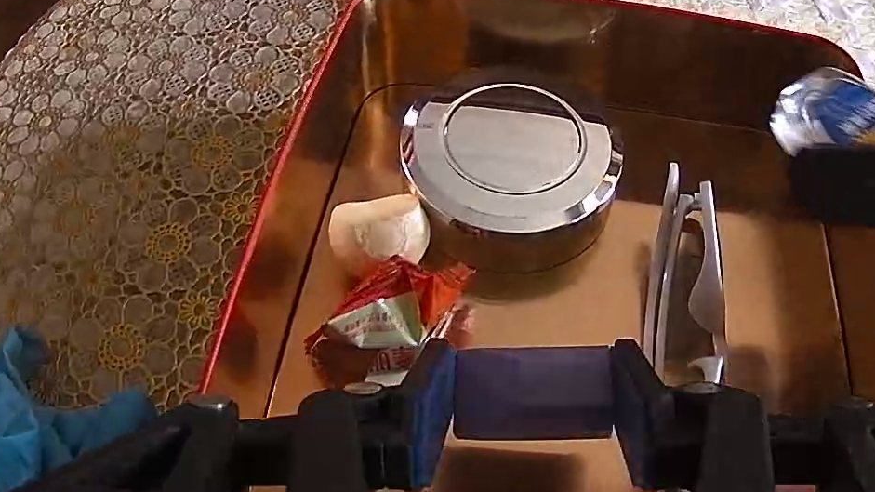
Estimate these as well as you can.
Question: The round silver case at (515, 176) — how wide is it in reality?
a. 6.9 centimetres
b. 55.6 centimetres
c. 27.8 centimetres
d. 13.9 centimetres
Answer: a

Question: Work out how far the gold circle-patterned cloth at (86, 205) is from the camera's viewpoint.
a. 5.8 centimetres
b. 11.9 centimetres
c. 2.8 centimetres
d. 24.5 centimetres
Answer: d

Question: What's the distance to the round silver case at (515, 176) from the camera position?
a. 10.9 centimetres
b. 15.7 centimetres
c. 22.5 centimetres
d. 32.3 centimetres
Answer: c

